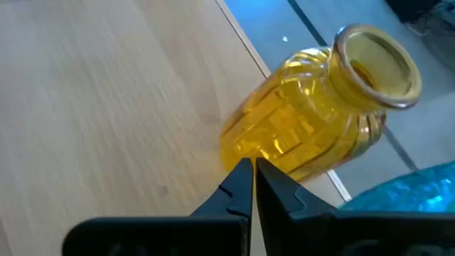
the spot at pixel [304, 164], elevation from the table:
5.2 cm
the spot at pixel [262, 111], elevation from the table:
4.8 cm
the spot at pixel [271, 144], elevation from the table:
4.3 cm
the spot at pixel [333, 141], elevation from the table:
6.9 cm
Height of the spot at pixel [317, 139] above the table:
6.5 cm
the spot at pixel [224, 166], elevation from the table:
0.0 cm
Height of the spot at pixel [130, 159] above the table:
0.0 cm
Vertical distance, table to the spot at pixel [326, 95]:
8.2 cm
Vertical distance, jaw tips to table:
5.7 cm
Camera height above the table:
15.8 cm
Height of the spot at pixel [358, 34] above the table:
10.1 cm
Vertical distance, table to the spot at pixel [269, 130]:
4.6 cm
